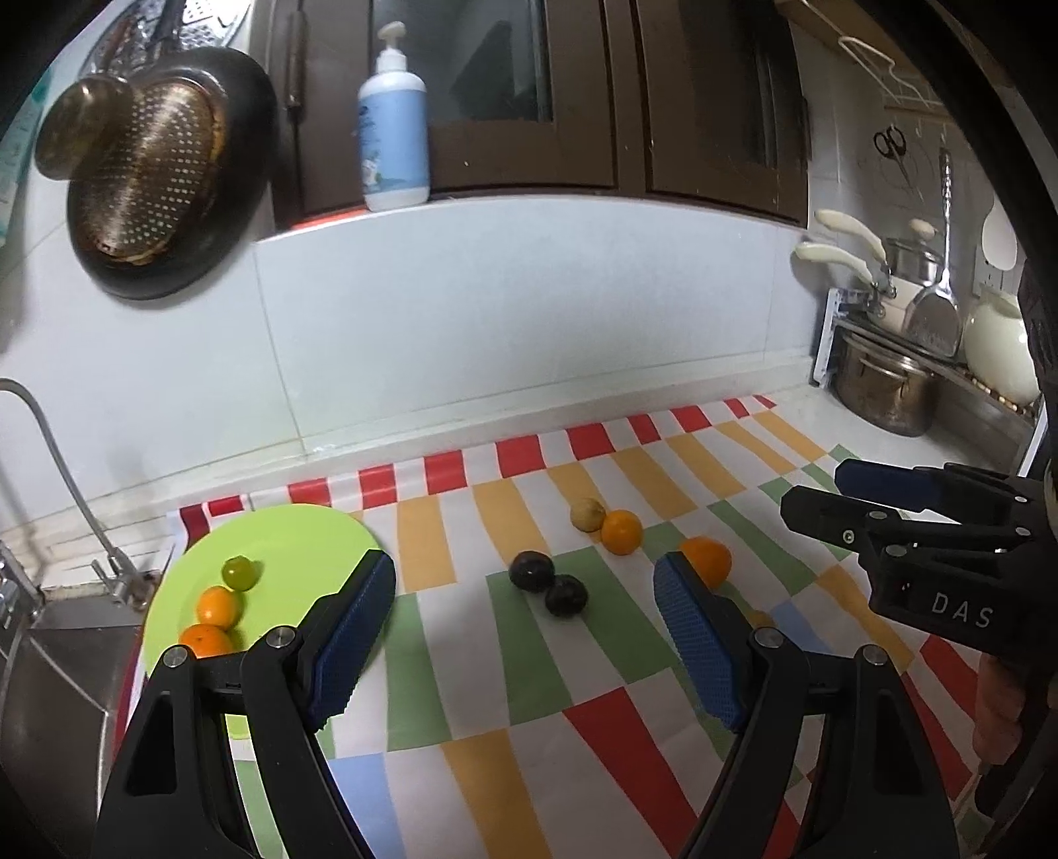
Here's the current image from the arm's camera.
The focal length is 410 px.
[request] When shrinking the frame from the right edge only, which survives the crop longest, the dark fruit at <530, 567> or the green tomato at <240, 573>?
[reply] the green tomato
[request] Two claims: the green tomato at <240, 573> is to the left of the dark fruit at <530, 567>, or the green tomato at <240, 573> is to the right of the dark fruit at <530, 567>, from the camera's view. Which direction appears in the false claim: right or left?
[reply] right
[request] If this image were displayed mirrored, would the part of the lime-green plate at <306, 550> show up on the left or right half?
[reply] right
